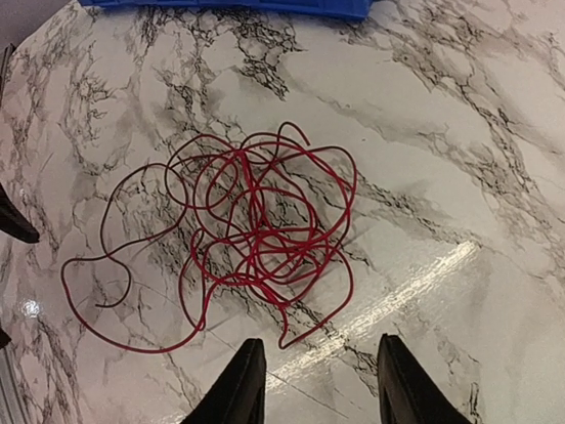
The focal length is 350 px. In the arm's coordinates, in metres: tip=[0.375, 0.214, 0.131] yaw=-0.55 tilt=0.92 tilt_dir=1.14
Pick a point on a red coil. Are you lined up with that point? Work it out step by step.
Red coil: pixel (285, 255)
Where the gripper would land if lowered vertically: (353, 345)
Error right in the picture ≈ -0.044 m
Error up in the picture ≈ 0.061 m
Picture right, in the arm's axes = (cos(yaw), sin(yaw)) = (cos(-0.55), sin(-0.55)) = (0.853, -0.523)
Picture up, in the arm's axes = (-sin(yaw), cos(yaw)) = (0.523, 0.853)
Move = error right * picture right + error up * picture up = -0.044 * (0.853, -0.523) + 0.061 * (0.523, 0.853) = (-0.006, 0.075) m
Target = tip + move = (0.375, 0.214) + (-0.006, 0.075) = (0.369, 0.289) m
Distance to move = sqrt((-0.006)^2 + 0.075^2) = 0.075 m
Lined up (within 0.02 m)? 0.075 >= 0.02, so no
